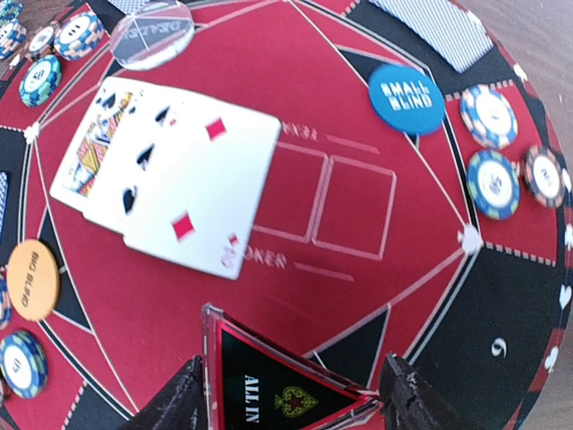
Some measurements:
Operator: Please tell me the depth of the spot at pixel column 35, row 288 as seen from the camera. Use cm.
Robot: 13 centimeters
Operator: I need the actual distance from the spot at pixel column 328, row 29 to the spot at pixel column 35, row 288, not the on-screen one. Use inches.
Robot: 10 inches
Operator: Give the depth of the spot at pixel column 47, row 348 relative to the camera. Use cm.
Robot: 13 centimeters
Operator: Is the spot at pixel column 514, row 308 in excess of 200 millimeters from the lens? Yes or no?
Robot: no
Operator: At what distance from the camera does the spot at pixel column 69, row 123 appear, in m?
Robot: 0.16 meters
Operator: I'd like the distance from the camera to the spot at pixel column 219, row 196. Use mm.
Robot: 144 millimeters
